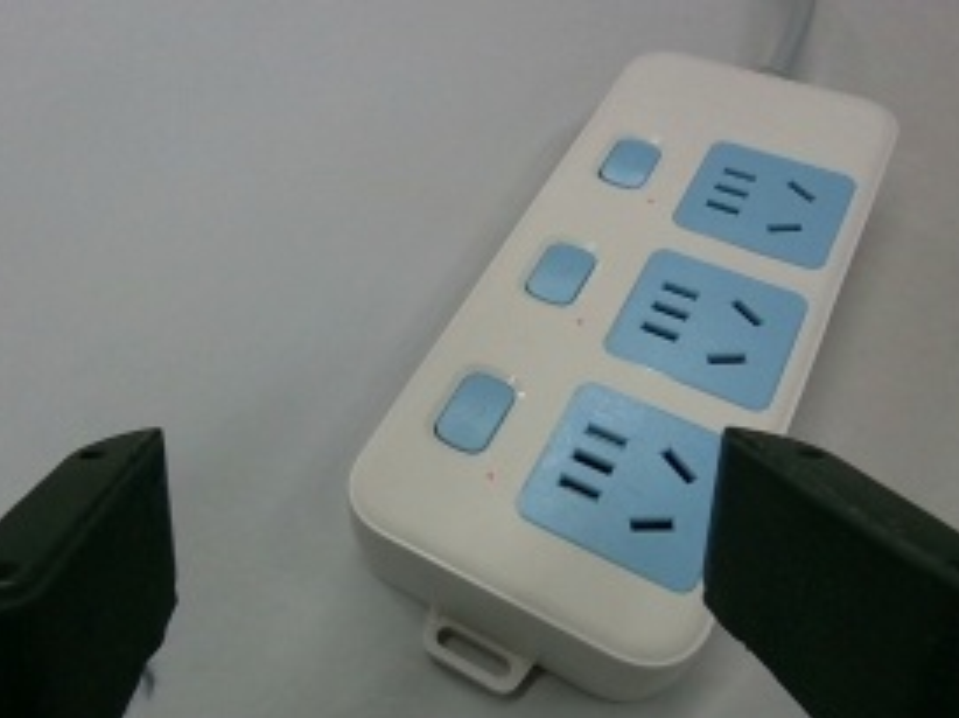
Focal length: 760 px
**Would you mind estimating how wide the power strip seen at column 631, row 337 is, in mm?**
Around 68 mm

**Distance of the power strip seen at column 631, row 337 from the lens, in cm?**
Around 16.3 cm

